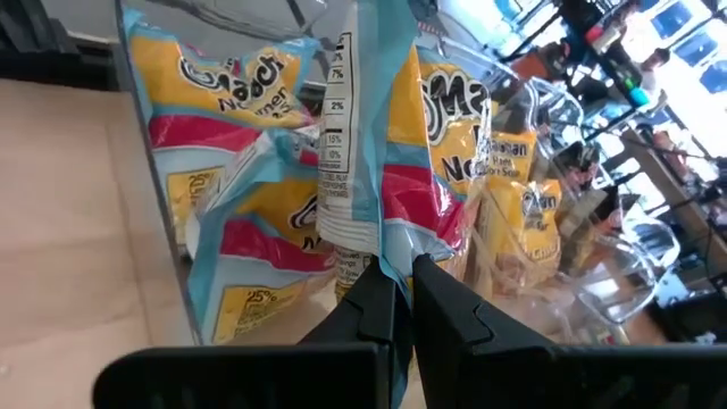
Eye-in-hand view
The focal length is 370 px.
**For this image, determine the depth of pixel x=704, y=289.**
It's 553 mm away.

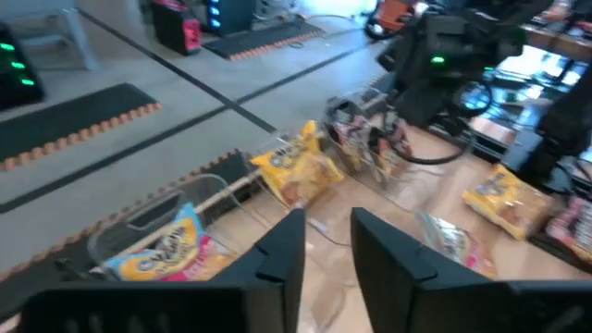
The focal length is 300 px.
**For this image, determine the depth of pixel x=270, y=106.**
It's 2079 mm away.

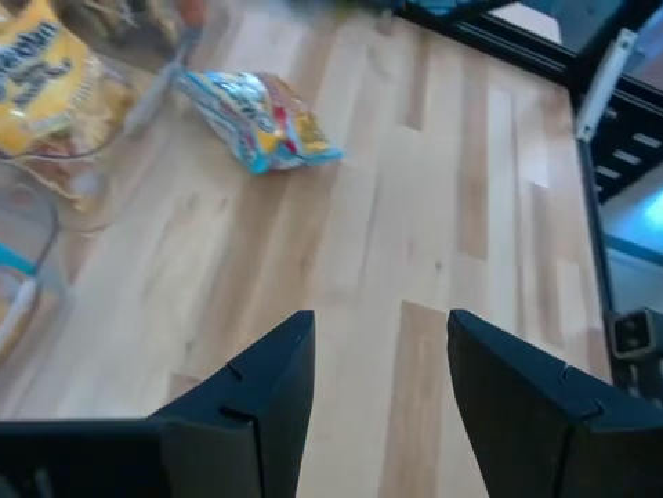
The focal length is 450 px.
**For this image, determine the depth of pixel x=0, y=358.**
It's 281 mm away.

